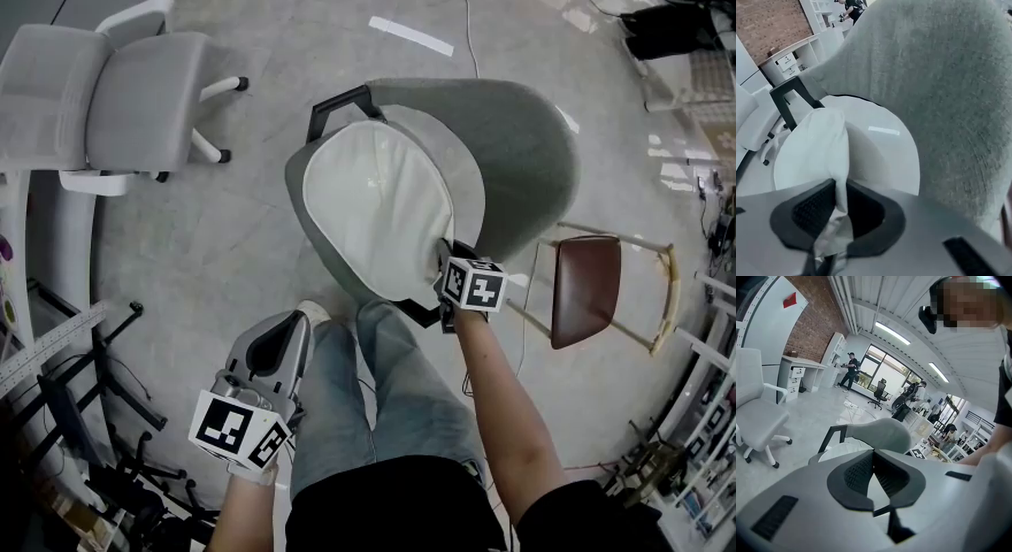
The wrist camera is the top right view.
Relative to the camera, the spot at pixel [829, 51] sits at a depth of 188.2 centimeters.
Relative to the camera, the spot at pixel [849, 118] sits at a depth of 94.9 centimeters.
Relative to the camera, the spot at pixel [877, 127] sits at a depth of 89.5 centimeters.
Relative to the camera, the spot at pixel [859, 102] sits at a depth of 106.2 centimeters.
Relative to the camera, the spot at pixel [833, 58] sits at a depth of 21.5 centimeters.
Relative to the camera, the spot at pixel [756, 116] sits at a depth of 48.3 centimeters.
